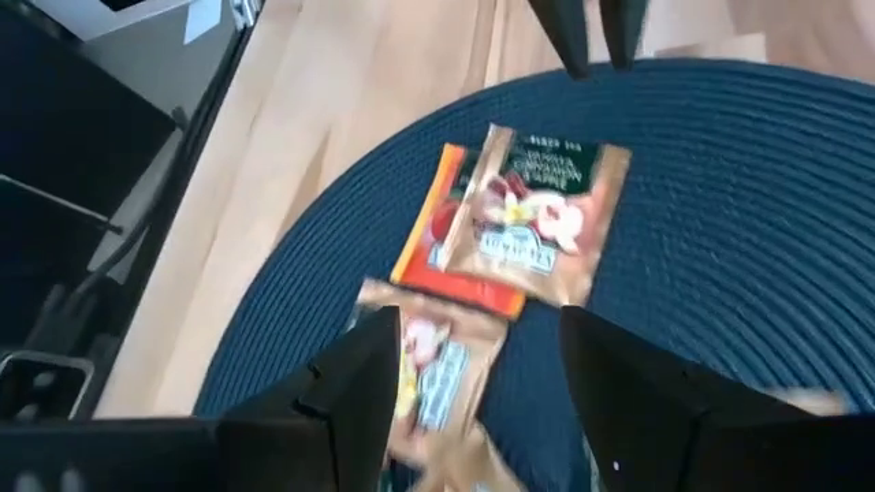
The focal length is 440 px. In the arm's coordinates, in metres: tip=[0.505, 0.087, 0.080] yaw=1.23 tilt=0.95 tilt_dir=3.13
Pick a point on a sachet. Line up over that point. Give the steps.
Sachet: pixel (438, 369)
Spot straight below the gripper: (554, 383)
Error right in the image ≈ -0.045 m
Error up in the image ≈ 0.008 m
Image right, in the arm's axes = (cos(yaw), sin(yaw)) = (cos(1.23), sin(1.23)) = (0.334, 0.942)
Image up, in the arm's axes = (-sin(yaw), cos(yaw)) = (-0.942, 0.334)
Move = error right × image right + error up × image up = -0.045 × (0.334, 0.942) + 0.008 × (-0.942, 0.334) = (-0.023, -0.040) m
Target = tip + move = (0.505, 0.087) + (-0.023, -0.040) = (0.482, 0.047) m
Distance to move = √((-0.023)² + (-0.040)²) = 0.046 m
Already lined up (within 0.02 m)? 0.046 ≥ 0.02, so no
